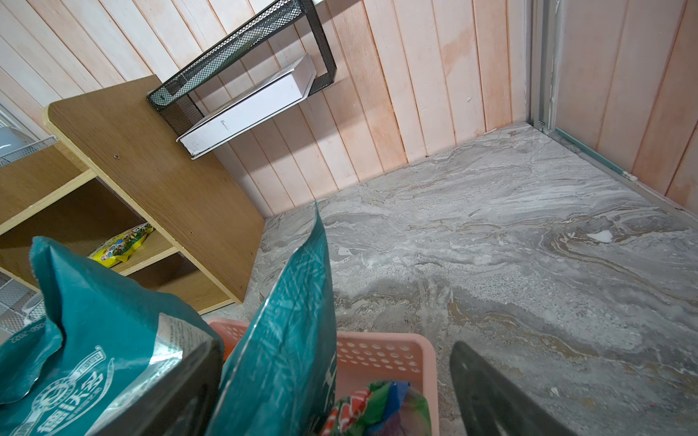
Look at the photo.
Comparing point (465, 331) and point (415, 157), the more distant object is point (415, 157).
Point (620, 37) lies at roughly thirty-four centimetres from the camera.
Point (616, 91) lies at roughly thirty-seven centimetres from the camera.
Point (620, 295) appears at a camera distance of twenty-six centimetres.
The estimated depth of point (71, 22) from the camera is fifty-two centimetres.
